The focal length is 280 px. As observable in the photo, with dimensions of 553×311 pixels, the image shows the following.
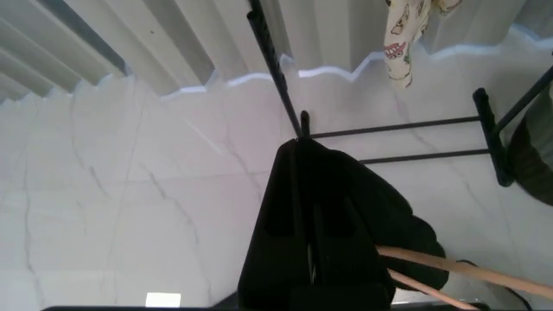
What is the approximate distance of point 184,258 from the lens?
113.8 centimetres

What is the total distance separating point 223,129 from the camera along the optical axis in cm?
134.1

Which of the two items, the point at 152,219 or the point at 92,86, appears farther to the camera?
the point at 92,86

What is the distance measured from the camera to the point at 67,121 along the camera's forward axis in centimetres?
156.6

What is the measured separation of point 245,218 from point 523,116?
3.530 feet

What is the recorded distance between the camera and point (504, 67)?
3.776 ft

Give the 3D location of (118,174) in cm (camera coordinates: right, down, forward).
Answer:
(-75.8, 8.3, 136.0)

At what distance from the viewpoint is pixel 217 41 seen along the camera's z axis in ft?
3.98

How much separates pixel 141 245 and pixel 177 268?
0.656 ft

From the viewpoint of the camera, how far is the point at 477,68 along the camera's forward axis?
3.864 ft

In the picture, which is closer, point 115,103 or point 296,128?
point 296,128

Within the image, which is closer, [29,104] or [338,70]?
[338,70]

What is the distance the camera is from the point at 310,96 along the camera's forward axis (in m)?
1.31

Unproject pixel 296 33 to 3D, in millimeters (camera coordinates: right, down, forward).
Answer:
(94, -532, 1205)

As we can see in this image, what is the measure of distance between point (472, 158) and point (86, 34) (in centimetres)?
181.2

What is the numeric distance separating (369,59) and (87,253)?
153.1 cm

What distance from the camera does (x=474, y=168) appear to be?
3.454ft

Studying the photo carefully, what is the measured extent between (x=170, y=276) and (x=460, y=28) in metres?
1.51

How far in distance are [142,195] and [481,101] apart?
58.90 inches

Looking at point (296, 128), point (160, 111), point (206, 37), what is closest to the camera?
point (296, 128)

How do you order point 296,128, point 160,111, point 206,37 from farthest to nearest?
point 160,111 → point 206,37 → point 296,128

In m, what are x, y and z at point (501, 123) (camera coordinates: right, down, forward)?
(0.800, -0.120, 0.985)

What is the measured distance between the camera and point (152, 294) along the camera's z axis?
110.4 cm
